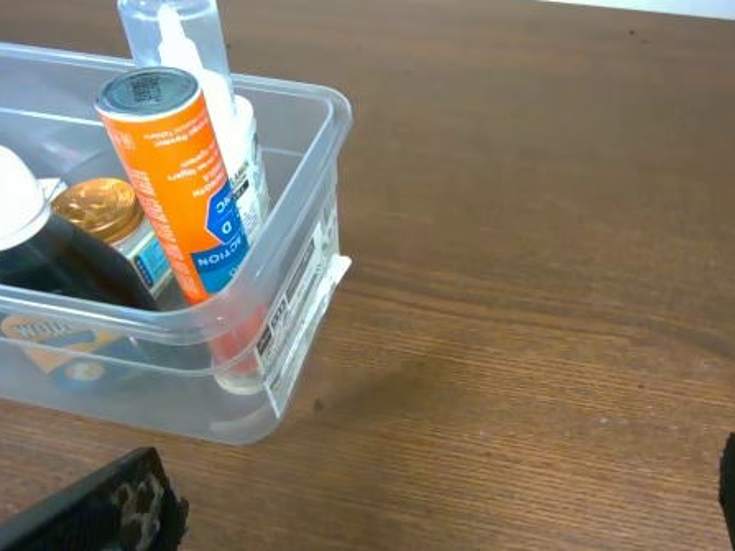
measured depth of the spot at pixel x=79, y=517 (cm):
7
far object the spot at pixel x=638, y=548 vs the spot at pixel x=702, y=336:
spot at pixel x=702, y=336
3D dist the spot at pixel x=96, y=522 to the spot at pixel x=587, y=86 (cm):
44
